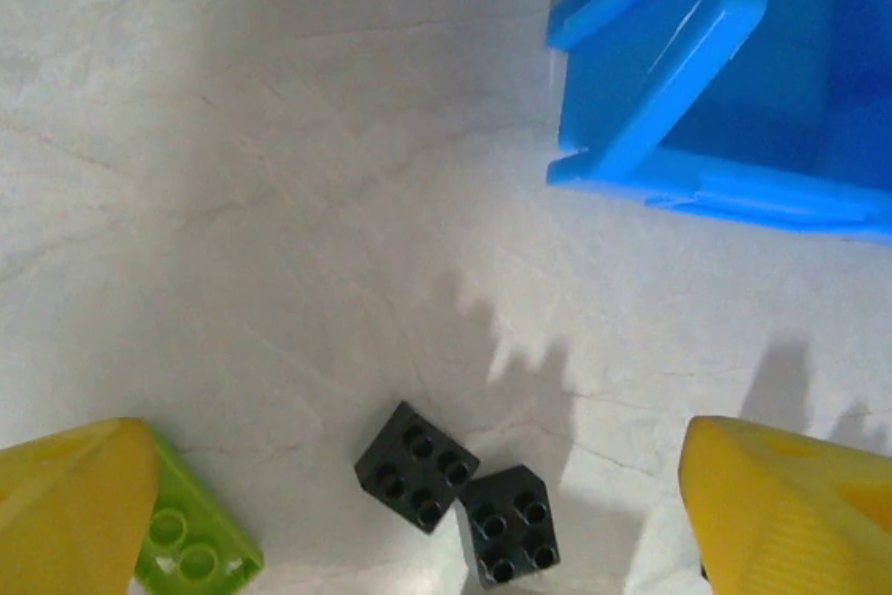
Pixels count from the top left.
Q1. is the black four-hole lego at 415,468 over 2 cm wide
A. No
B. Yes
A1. B

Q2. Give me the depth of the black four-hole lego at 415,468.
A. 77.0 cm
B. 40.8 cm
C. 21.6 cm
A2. C

